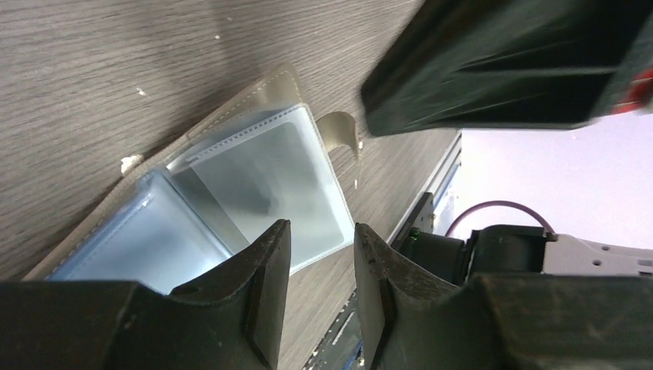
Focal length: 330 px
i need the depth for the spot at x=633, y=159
0.494m

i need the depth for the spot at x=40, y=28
0.096m

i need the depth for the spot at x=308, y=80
0.205m

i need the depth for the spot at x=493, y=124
0.122m

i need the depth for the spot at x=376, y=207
0.323m

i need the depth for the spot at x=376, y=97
0.120m

